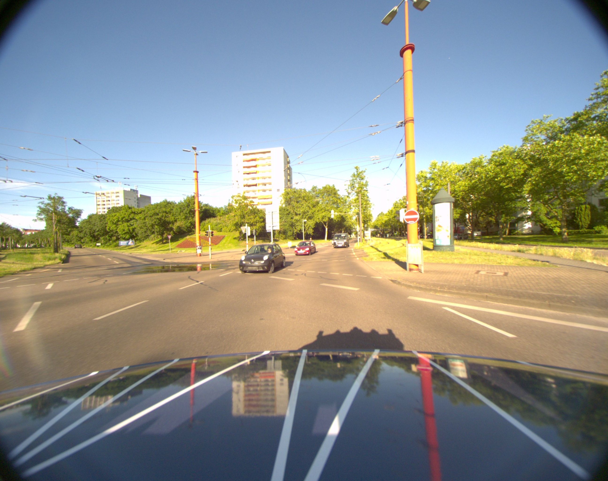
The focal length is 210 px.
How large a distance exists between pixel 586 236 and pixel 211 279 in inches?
1945

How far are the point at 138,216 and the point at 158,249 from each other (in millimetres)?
18864

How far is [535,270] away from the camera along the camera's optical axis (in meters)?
8.88

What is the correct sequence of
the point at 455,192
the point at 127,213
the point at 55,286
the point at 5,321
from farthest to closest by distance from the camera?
the point at 127,213, the point at 455,192, the point at 55,286, the point at 5,321

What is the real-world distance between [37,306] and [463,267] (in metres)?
15.8

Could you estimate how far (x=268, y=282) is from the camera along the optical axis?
347 inches

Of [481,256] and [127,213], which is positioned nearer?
[481,256]

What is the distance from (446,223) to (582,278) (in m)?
10.5

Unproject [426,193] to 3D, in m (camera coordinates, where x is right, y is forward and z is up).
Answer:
(19.92, 35.06, 8.08)

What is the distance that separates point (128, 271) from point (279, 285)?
489 inches

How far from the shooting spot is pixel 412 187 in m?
42.3

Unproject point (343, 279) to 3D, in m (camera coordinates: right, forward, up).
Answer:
(1.58, 8.82, -1.52)

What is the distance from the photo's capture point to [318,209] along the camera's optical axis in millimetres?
74389

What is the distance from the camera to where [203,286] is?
8.25m

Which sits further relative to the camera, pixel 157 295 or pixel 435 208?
pixel 435 208

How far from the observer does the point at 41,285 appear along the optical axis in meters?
9.71

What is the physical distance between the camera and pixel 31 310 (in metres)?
5.60

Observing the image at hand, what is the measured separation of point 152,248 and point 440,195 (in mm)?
52843

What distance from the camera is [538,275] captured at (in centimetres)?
790

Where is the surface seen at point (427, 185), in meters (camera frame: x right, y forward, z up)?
(19.46, 33.88, 9.02)

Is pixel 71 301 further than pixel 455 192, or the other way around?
pixel 455 192

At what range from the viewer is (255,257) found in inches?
426

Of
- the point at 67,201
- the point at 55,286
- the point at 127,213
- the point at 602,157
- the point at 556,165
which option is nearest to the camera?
the point at 55,286
